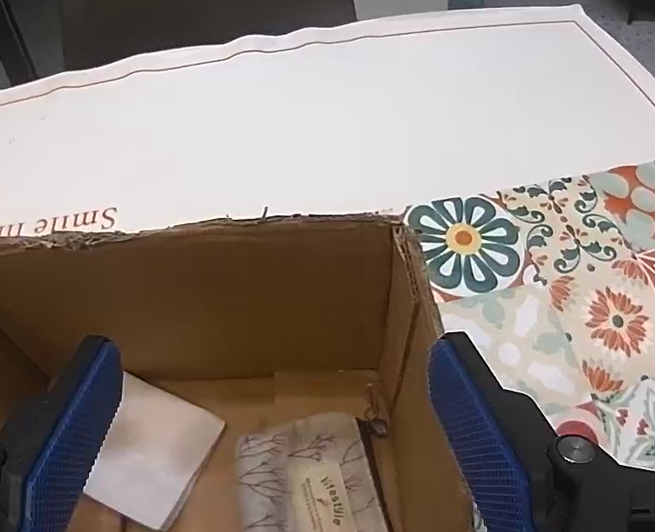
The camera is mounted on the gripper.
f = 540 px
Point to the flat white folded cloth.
(158, 457)

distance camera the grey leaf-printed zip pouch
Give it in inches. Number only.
10.5

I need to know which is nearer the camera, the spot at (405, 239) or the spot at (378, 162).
spot at (405, 239)

